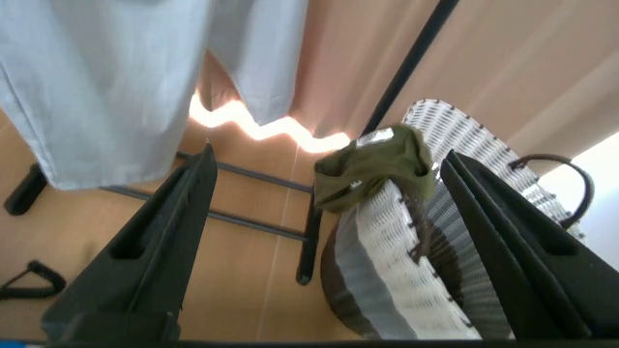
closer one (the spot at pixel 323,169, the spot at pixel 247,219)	The spot at pixel 323,169
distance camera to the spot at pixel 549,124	83.3 cm
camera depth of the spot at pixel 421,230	44.9 cm
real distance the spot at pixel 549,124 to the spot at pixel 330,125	61.5 cm
